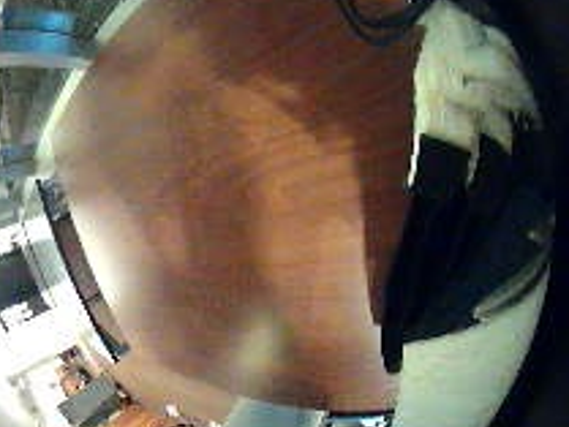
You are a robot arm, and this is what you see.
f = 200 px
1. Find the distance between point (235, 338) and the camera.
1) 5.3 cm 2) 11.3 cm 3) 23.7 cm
3
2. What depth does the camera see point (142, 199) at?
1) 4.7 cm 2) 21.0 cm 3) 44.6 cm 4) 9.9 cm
2
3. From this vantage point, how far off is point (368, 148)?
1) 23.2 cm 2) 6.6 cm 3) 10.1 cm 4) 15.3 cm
4
